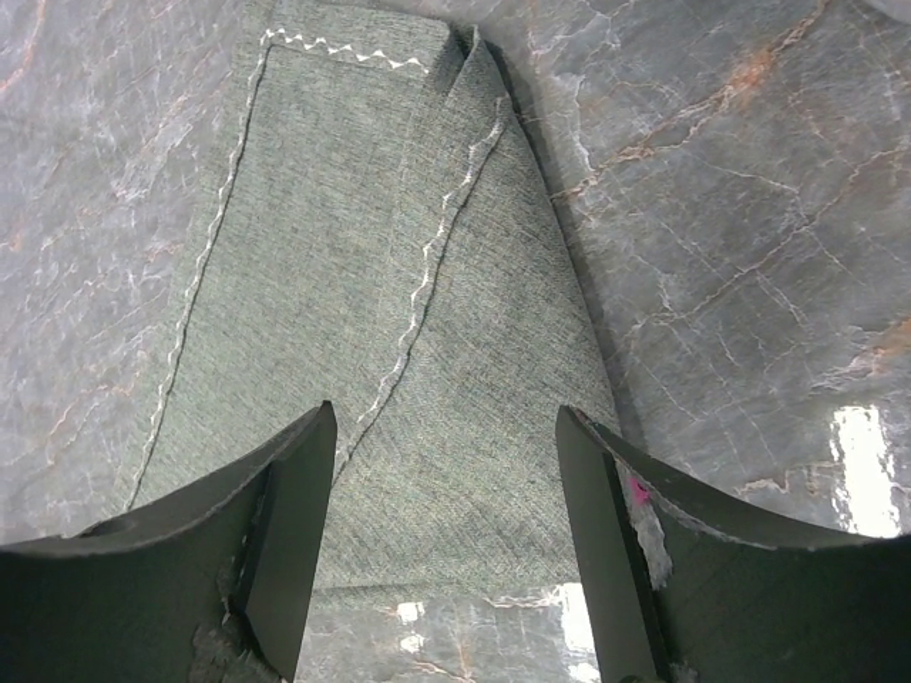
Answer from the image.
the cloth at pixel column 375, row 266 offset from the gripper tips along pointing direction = 13 centimetres
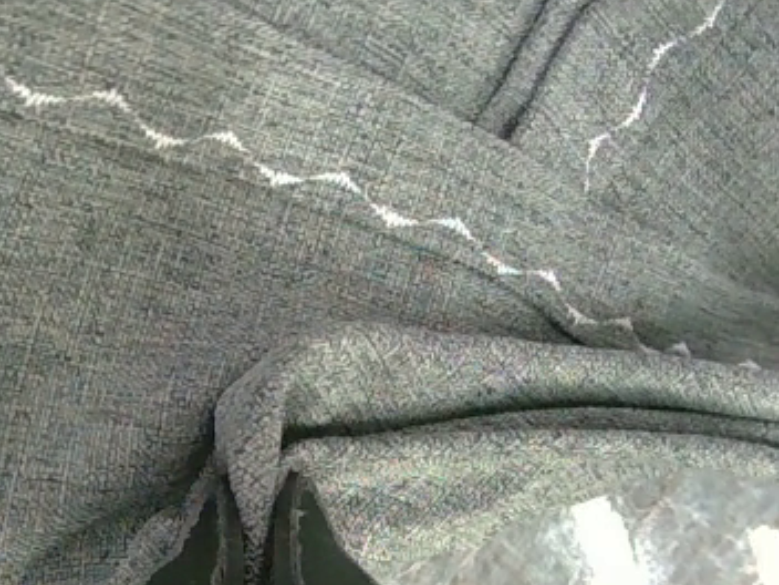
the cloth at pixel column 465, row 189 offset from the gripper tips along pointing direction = 5 centimetres
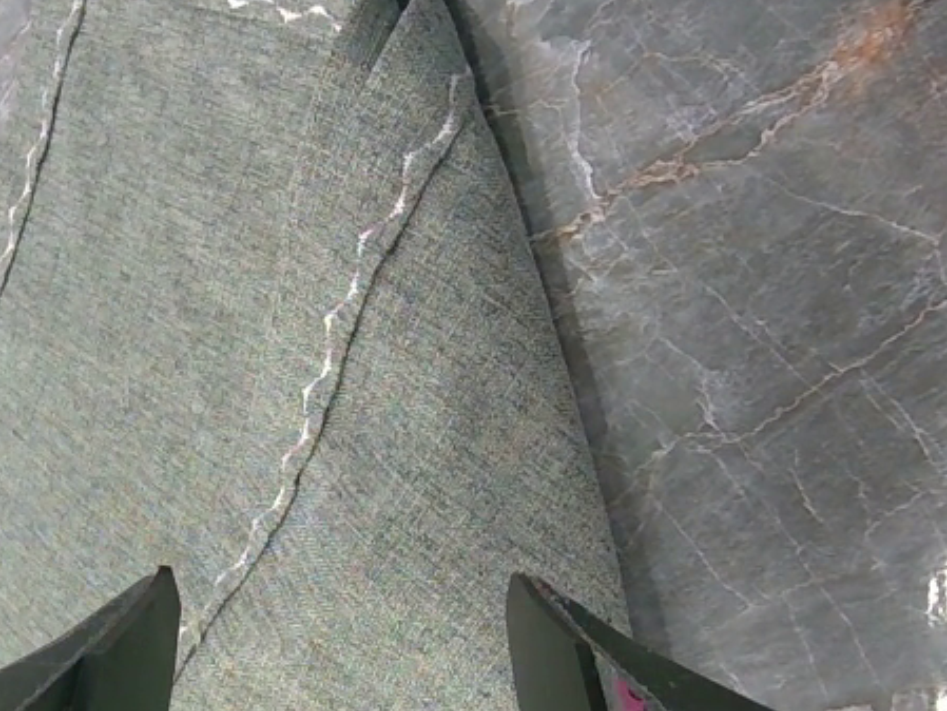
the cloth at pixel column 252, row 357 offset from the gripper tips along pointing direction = 12 centimetres
